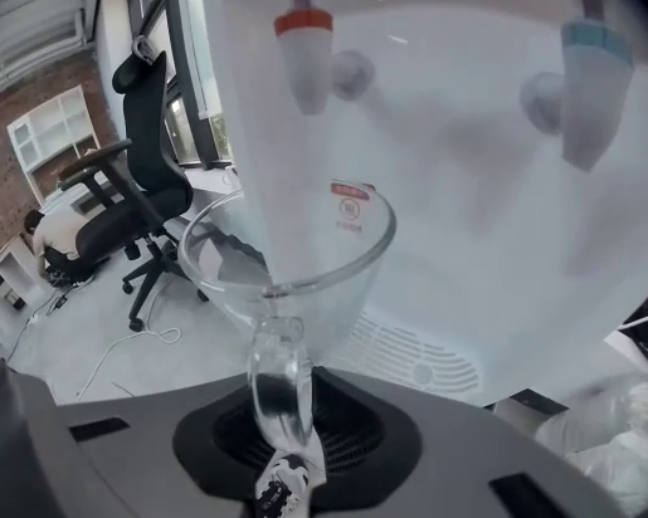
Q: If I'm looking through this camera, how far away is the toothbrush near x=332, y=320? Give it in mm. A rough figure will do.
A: The camera can't see the toothbrush from here.
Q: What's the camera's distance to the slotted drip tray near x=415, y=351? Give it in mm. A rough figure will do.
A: I'd say 171 mm.
